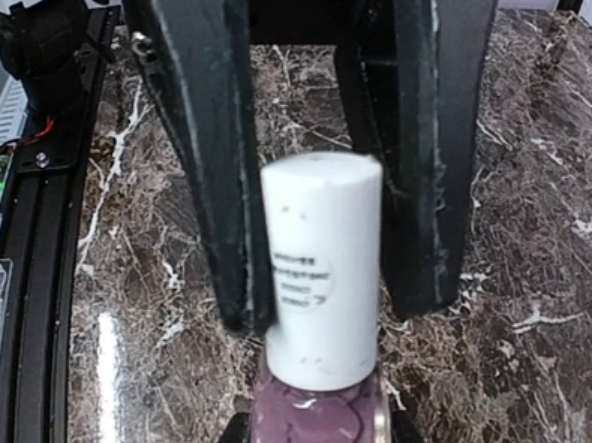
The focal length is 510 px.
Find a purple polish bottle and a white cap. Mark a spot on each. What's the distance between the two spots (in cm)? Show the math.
Purple polish bottle: at (319, 415), depth ≈ 6.6 cm
White cap: at (322, 195), depth ≈ 5.9 cm
Offset across the image ≈ 3.1 cm
Depth offset = 6.6 - 5.9 = 0.7 cm
Total distance = √(offset across the image² + depth offset²) = √(3.1² + 0.7²) = 3.2 cm
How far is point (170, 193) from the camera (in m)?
0.446
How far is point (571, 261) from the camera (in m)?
0.421
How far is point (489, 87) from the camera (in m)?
0.582
